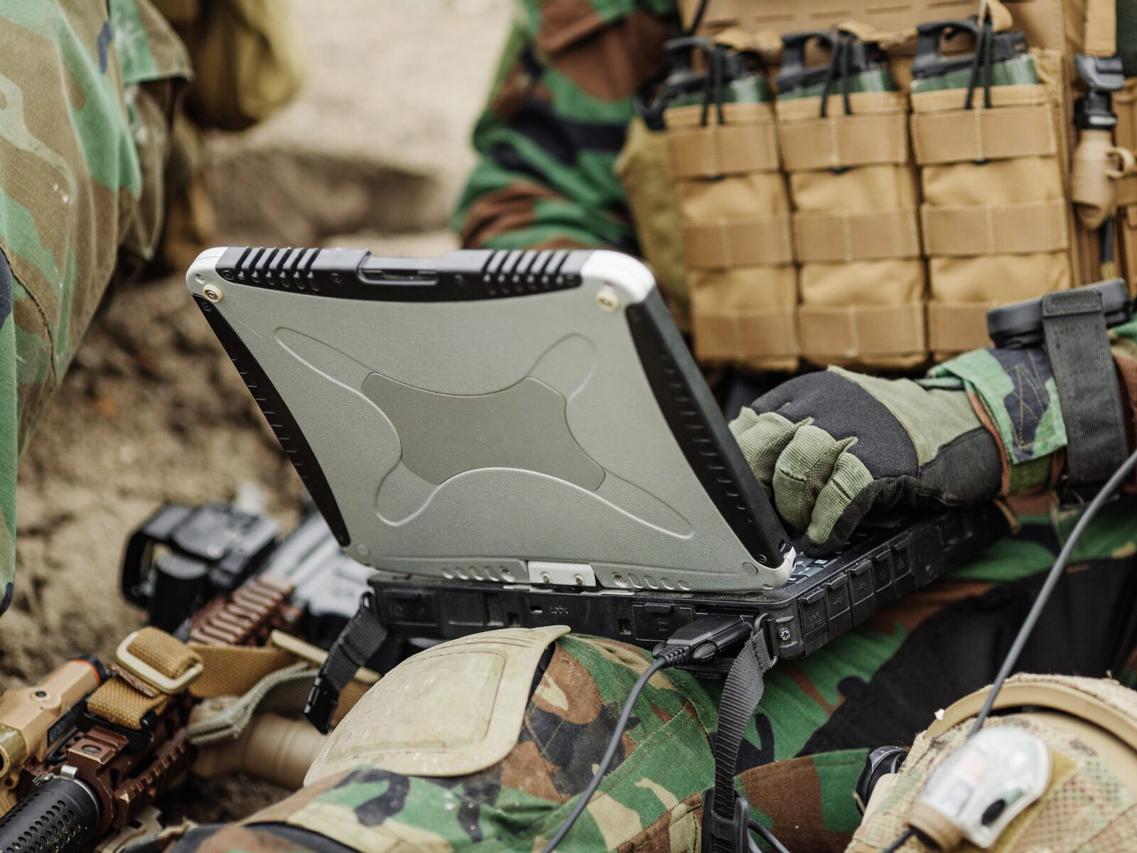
Distance of the latch on laptop at 561,573 from the lens in m? Format: JSON
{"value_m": 0.790}

Give me the depth of the black elastic retention cord at 977,64. Report lengths in m. Format: JSON
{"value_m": 0.935}

Straight-line distance, the black elastic retention cord at 977,64 to the tactical glove at 862,449 in m? Format: JSON
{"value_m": 0.258}

Along the viewing direction, how far away is the tactical glove at 862,449 in m? Format: JSON
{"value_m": 0.797}

For this image, determine the depth of the rugged laptop at 534,447. Report lengths in m. Format: JSON
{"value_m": 0.740}

From the camera's viewpoint, is the point at 290,74 closer in than the cable connector plugged into laptop at 704,640? Format: JSON
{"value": false}

From the camera, how far is the point at 979,389 in m? Format: JSON
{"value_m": 0.858}

Could you check if the point at 805,554 is closer to the camera than 0.36 m? Format: JSON
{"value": false}

